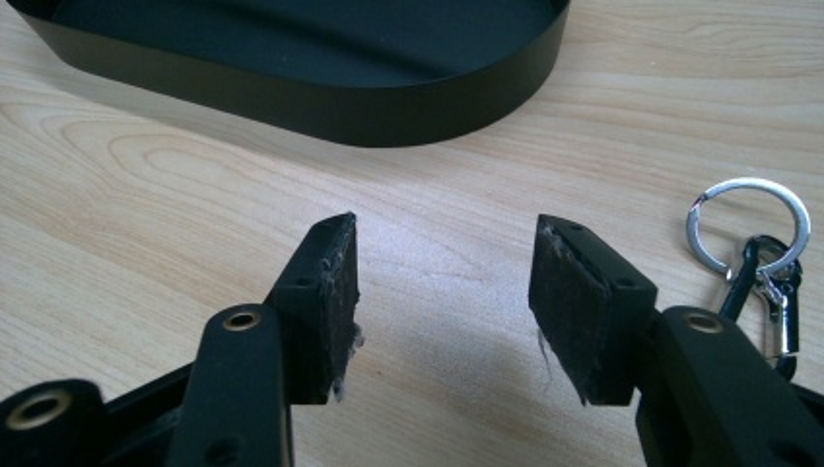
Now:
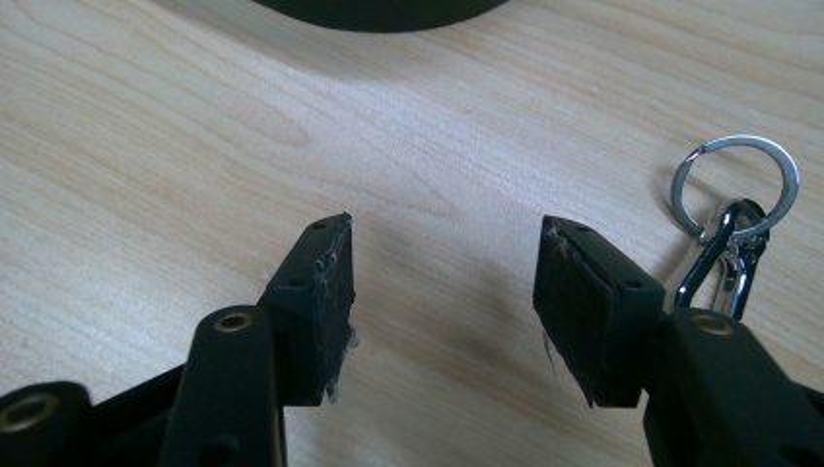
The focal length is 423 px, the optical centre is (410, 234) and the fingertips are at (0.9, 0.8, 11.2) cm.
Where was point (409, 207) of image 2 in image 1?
[441, 273]
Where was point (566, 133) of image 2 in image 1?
[578, 202]
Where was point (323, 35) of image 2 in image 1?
[366, 153]
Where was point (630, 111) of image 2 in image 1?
[633, 179]
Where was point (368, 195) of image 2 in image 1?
[406, 266]
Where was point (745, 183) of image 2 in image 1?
[762, 227]
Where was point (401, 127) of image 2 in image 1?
[432, 212]
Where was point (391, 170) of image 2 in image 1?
[426, 245]
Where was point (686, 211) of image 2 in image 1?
[708, 253]
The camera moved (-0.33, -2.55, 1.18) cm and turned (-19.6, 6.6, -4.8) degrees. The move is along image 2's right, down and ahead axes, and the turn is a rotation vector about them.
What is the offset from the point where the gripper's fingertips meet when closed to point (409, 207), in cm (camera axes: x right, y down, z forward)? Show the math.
Match in image 1: (441, 273)
Lens distortion: small
With the camera's turn undone = (441, 273) rotated by (19.6, -6.6, 4.8) degrees = (395, 126)
Parallax in y = 126 - 207 = -81 px
Pixels from centre = 126 - 234 = -108 px
Depth = (focal length * move down - pixels from centre * move ahead) / parallax = (423 * (-2.55) - (-108) * 1.18) / (-81) = (-1078.65 - (-127.44)) / (-81) = -951.21 / (-81) = 11.7 cm
Right of the camera = (x - centre x) * depth / focal length = (409 - 410) * 11.7 / 423 = 0.0 cm
Down from the camera = (y - centre y) * depth / focal length = (207 - 234) * 11.7 / 423 = -0.7 cm
Offset = (right, down, depth) - fingertips = (0.0, -0.7, 11.7) - (0.9, 0.8, 11.2) = (-0.9, -1.5, 0.5) cm
Would the fingertips close on that exact spot? maybe
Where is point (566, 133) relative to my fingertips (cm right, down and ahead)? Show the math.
Match in image 1: (578, 202)
Lens distortion: small
With the camera's turn undone = (578, 202) rotated by (19.6, -6.6, 4.8) degrees = (543, 64)
Parallax in y = 64 - 133 = -69 px
Pixels from centre = 64 - 234 = -170 px
Depth = (focal length * move down - pixels from centre * move ahead) / parallax = (423 * (-2.55) - (-170) * 1.18) / (-69) = (-1078.65 - (-200.6)) / (-69) = -878.05 / (-69) = 12.7 cm
Right of the camera = (x - centre x) * depth / focal length = (566 - 410) * 12.7 / 423 = 4.7 cm
Down from the camera = (y - centre y) * depth / focal length = (133 - 234) * 12.7 / 423 = -3.0 cm
Offset = (right, down, depth) - fingertips = (4.7, -3.0, 12.7) - (0.9, 0.8, 11.2) = (3.8, -3.8, 1.5) cm
Would the fingertips close on that exact spot? no
